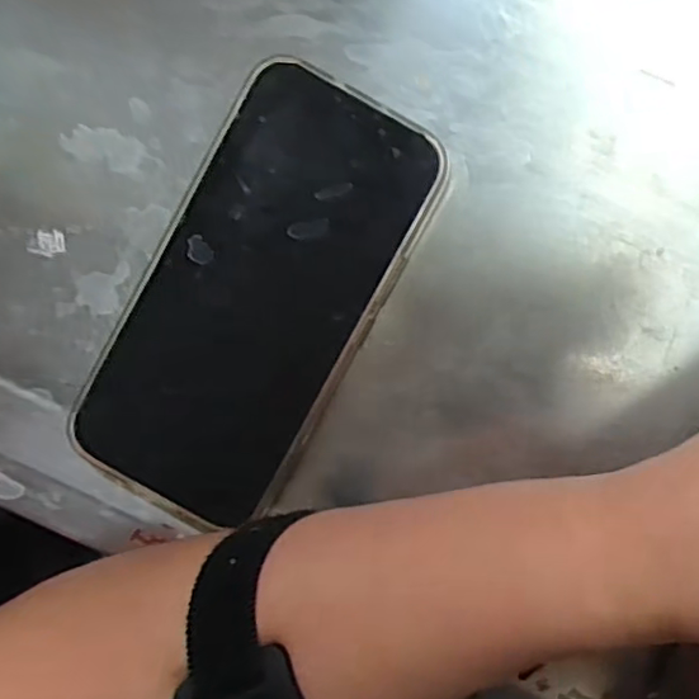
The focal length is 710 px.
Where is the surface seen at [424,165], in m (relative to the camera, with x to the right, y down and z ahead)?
(0.028, -0.062, 0.243)

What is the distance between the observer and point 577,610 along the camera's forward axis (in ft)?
0.504

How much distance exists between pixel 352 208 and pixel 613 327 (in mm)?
101

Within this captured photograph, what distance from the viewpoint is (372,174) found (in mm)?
250

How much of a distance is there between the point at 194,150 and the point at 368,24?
77 mm

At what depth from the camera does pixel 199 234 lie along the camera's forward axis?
0.267 m

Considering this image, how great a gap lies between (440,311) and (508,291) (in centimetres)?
2.5

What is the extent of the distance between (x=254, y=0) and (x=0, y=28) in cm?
9.4

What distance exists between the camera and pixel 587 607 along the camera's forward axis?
0.152 m

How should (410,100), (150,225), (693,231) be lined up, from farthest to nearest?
(150,225) → (410,100) → (693,231)

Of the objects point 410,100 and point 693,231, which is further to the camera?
point 410,100

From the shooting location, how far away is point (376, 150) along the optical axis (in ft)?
0.818

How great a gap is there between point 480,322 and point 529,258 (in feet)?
0.096

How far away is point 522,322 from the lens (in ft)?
0.814

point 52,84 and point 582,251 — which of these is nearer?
point 582,251

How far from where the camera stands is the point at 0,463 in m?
0.293

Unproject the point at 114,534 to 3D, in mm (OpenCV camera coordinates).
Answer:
(-79, 68, 282)

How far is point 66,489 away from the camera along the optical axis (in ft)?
0.949

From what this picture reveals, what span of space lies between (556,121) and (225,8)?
12.5 centimetres

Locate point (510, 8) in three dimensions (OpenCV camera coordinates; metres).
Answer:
(0.060, -0.122, 0.249)

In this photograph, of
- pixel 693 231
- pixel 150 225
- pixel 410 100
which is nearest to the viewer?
pixel 693 231

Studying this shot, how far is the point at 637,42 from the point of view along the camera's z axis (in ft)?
0.775

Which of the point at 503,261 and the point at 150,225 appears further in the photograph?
the point at 150,225
